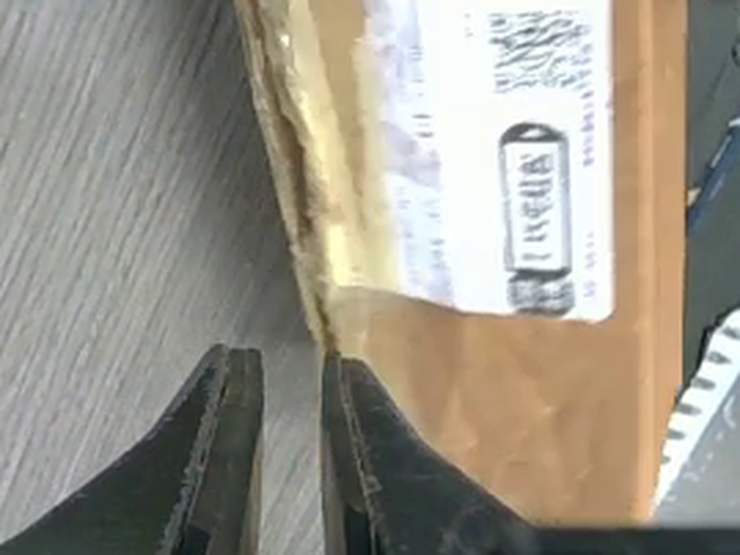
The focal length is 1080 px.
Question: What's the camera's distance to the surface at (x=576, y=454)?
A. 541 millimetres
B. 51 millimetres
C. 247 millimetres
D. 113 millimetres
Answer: C

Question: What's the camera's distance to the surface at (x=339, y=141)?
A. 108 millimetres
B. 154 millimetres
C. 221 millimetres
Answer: C

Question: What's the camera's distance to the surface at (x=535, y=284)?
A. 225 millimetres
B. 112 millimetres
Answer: A

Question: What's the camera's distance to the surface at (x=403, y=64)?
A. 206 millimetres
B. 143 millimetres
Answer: A

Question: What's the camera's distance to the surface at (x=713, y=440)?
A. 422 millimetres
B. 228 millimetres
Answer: A

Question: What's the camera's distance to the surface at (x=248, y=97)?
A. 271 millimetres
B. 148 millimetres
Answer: A

